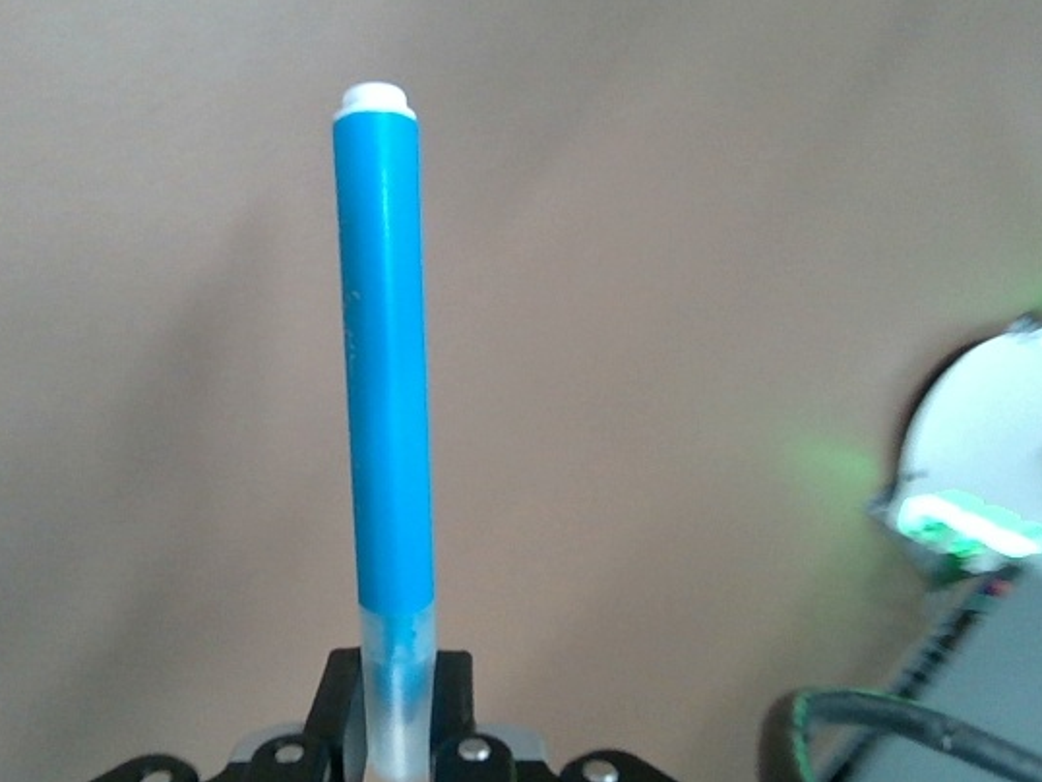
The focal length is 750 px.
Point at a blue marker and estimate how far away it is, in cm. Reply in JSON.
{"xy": [386, 395], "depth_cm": 13.3}
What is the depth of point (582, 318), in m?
0.396
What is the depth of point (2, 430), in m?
0.302
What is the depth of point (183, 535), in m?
0.349
